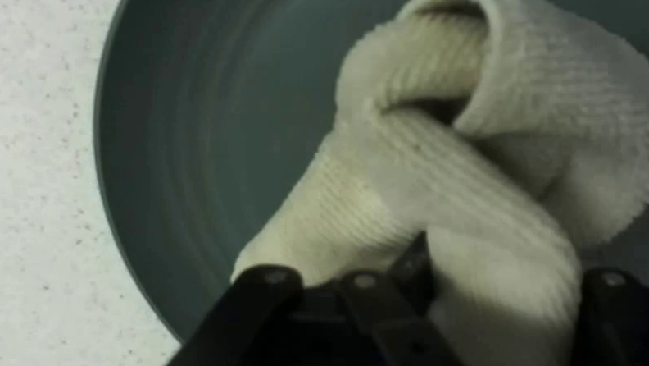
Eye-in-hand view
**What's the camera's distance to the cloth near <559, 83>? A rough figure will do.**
0.12 m.

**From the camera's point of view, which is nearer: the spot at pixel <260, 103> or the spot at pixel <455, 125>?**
The spot at pixel <455, 125>.

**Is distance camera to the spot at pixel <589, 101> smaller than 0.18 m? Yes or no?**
Yes.

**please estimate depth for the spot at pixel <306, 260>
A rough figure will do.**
0.15 m.

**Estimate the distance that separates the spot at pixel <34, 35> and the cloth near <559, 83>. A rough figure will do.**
0.20 m.

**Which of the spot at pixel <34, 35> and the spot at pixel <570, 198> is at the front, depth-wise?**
The spot at pixel <570, 198>.

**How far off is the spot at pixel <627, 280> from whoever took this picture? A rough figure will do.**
0.12 m.

